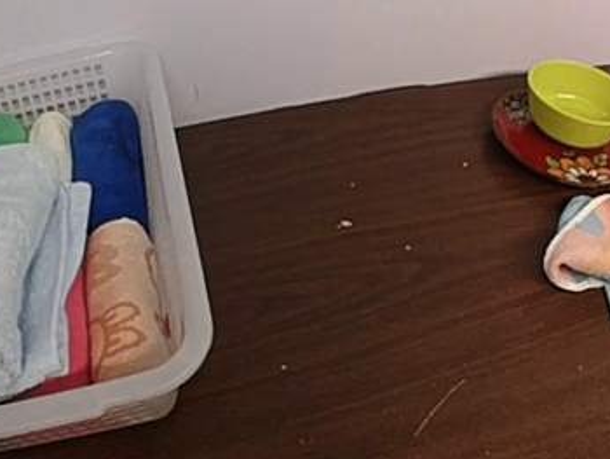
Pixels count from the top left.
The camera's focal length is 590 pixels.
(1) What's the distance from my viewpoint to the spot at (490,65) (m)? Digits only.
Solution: 0.636
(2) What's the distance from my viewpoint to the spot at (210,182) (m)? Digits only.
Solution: 0.519
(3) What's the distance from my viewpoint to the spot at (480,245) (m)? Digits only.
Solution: 0.463
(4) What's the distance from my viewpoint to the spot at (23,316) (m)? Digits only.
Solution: 0.306
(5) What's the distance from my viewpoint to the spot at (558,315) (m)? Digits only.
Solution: 0.414
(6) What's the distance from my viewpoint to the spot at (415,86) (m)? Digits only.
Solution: 0.626
